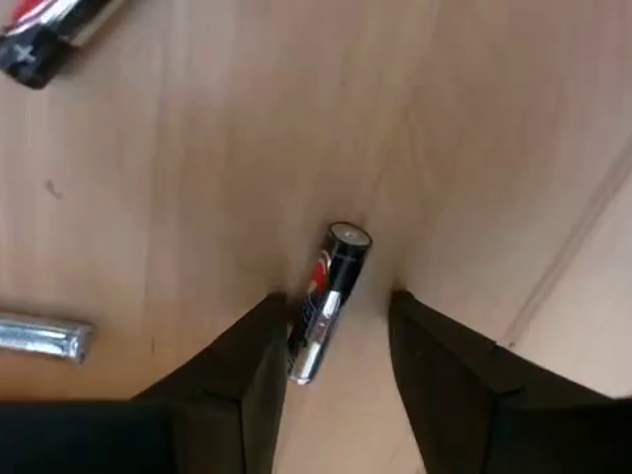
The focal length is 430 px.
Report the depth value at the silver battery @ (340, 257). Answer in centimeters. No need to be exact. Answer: Approximately 9 centimeters.
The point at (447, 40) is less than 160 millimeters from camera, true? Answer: Yes.
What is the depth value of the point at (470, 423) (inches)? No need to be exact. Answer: Approximately 3 inches.
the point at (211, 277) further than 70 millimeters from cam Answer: Yes.
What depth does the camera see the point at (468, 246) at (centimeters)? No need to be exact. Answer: Approximately 10 centimeters.
